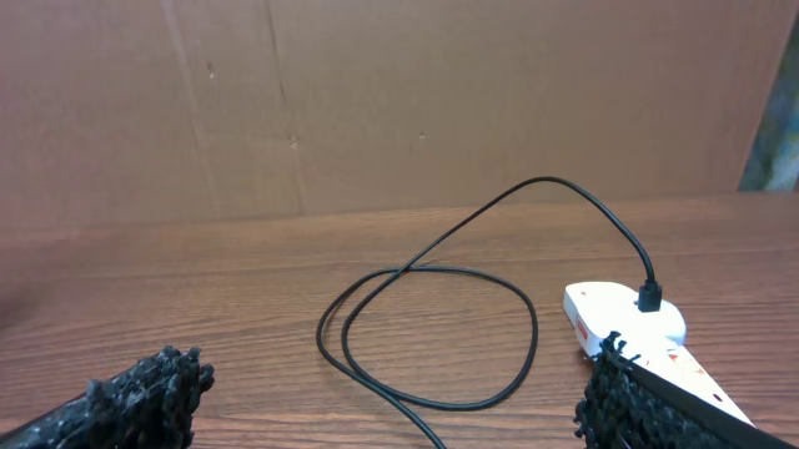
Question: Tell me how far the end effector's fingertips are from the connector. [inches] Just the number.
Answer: 10.6

